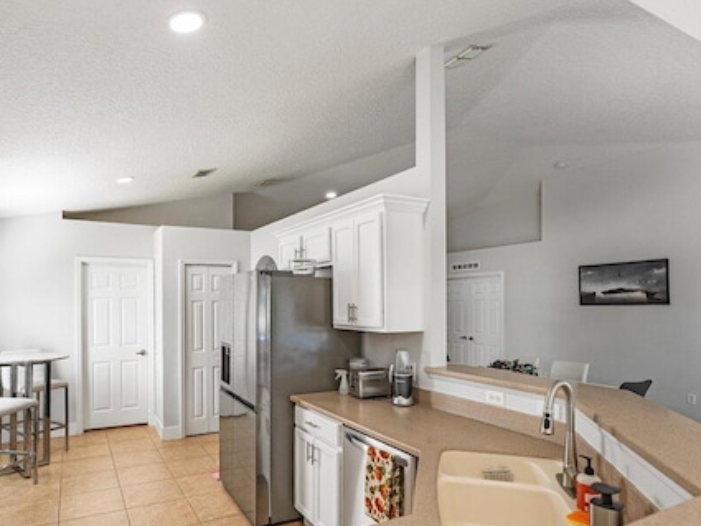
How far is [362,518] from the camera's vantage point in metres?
2.73

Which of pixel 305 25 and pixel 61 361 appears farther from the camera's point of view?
pixel 61 361

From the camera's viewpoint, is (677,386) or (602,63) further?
(677,386)

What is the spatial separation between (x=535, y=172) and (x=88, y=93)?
19.5ft

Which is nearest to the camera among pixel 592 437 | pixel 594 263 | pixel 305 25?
pixel 592 437

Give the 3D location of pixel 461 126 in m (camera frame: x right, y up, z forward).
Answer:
(1.15, 1.44, 5.55)

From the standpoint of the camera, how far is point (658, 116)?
5.15 m

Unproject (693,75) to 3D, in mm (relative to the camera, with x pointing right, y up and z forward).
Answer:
(2570, 1418, 4133)

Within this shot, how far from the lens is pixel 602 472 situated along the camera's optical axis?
6.14 ft

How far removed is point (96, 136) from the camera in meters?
3.22

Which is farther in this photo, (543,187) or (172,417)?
(543,187)

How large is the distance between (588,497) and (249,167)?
4258 mm

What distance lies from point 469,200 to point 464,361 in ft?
8.60

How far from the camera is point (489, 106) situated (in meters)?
4.91

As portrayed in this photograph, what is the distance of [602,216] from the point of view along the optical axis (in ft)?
21.8

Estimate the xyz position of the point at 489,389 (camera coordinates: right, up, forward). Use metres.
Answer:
(0.74, -0.69, 2.86)

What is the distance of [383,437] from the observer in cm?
252

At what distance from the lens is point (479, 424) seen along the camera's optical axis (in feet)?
9.26

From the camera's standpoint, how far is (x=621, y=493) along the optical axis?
1.64 metres

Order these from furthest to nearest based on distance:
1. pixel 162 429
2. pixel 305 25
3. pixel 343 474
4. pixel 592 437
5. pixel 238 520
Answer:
pixel 162 429 → pixel 238 520 → pixel 343 474 → pixel 305 25 → pixel 592 437

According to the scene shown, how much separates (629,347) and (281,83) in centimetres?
541

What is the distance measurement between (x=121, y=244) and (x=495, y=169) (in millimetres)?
4952

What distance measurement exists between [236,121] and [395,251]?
4.73 feet
